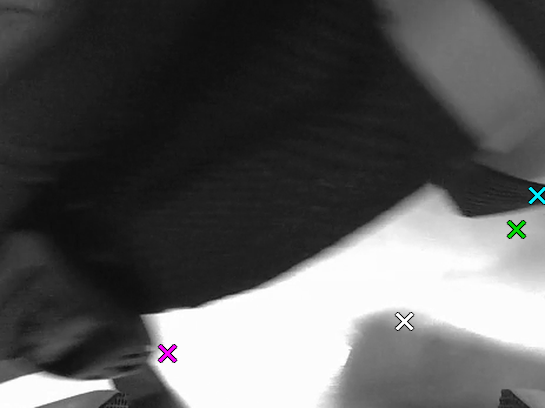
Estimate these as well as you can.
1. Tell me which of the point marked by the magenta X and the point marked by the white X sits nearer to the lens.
Looks like the point marked by the white X.
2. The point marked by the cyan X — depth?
Around 101mm.
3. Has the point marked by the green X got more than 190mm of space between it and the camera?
nope
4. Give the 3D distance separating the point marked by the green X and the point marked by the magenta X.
Approximately 128mm.
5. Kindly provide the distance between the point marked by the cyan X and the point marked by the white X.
Straight line: 54mm.
